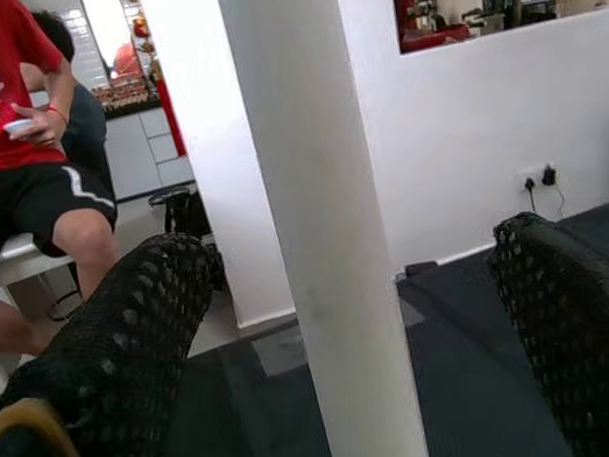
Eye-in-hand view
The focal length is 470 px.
The estimated depth of the seated person located at 8,124 from the camera is 1.16 m.
Comparing the surface at 264,356 with the surface at 589,308, the object at greater depth is the surface at 264,356.
The surface at 578,318 is at a depth of 0.07 m.
The distance between the lens and the surface at 453,378 is 0.34 m.
